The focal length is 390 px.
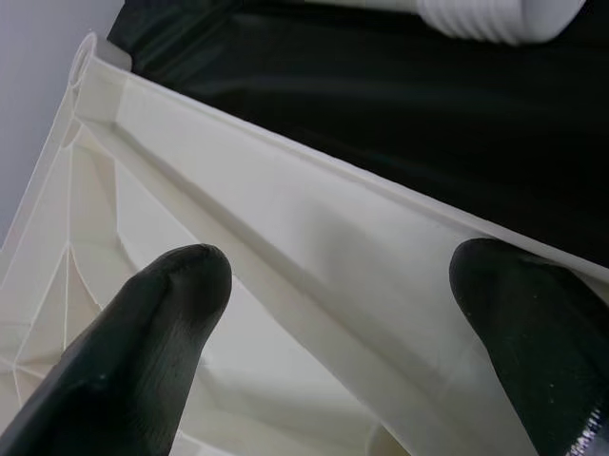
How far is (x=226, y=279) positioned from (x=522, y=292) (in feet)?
0.226

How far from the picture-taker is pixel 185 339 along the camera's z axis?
77 millimetres

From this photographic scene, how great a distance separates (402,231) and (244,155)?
0.094 metres

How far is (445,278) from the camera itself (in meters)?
0.112

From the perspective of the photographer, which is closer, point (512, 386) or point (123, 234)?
point (512, 386)

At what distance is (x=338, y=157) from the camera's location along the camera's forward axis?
0.143m

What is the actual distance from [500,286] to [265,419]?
106mm

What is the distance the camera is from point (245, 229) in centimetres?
17.3

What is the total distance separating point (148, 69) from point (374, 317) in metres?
0.248

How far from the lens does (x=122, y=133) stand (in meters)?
0.272

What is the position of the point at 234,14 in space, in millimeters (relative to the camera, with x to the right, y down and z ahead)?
(-46, -129, 233)

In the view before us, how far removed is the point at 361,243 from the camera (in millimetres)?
136

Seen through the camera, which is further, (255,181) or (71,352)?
(255,181)

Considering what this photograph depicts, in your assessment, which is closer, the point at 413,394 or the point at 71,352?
the point at 71,352

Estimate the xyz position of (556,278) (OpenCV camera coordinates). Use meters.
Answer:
(0.045, 0.009, 0.070)

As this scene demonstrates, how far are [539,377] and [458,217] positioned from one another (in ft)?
0.167

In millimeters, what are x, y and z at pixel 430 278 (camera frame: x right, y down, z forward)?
(36, 15, 116)

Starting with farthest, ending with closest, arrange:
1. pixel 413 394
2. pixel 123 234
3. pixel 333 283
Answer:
pixel 123 234 → pixel 333 283 → pixel 413 394

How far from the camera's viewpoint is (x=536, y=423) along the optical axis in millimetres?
69

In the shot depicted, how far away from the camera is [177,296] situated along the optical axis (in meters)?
0.072

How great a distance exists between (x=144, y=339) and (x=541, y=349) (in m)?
0.067

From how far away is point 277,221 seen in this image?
16.4 cm

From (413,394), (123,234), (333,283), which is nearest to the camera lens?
(413,394)
